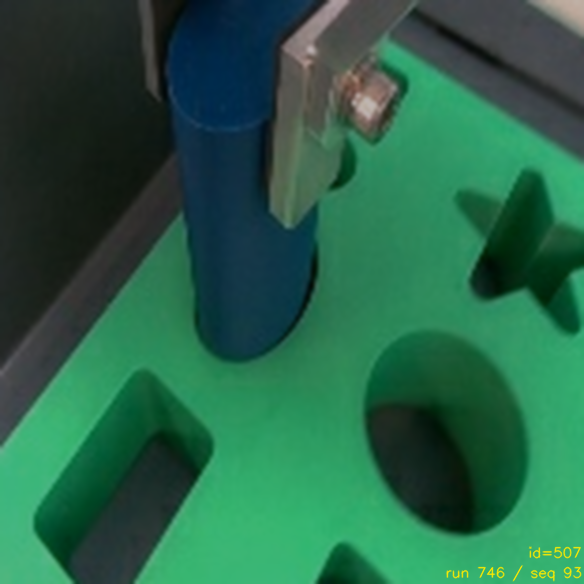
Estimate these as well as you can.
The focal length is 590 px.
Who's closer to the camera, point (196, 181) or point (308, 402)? point (196, 181)
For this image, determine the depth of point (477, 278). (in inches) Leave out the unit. 11.2
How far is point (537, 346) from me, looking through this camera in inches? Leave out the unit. 8.6
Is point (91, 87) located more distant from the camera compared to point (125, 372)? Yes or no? Yes.
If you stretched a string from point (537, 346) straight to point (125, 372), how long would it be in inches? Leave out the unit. 5.6
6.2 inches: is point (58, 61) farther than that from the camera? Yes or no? Yes.
